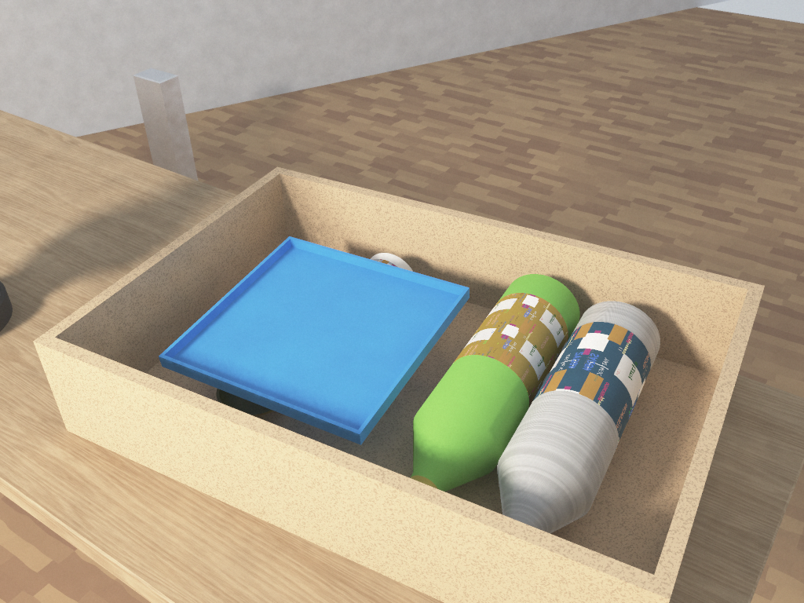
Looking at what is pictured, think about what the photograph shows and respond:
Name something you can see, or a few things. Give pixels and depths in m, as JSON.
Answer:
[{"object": "bottle", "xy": [492, 383], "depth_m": 0.754}]

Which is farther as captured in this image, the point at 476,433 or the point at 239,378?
the point at 239,378

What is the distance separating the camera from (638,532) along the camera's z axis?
0.72m

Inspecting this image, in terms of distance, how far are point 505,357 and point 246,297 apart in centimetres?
30.2

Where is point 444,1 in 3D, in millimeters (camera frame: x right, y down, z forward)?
(213, -1493, 4013)

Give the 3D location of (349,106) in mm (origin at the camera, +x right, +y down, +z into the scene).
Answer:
(-245, -902, 3732)

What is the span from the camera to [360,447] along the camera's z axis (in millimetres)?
807

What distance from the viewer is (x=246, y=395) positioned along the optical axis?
2.537ft

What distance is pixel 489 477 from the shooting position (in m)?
0.77

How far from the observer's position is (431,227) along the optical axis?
0.96 metres

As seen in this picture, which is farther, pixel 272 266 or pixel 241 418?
pixel 272 266

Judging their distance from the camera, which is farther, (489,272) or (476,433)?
(489,272)

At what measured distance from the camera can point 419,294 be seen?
0.88 meters

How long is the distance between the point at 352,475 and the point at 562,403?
0.21m

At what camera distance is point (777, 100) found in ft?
12.08

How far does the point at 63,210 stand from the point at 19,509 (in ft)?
3.25

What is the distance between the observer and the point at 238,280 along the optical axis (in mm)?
1017

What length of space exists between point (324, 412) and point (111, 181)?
719mm
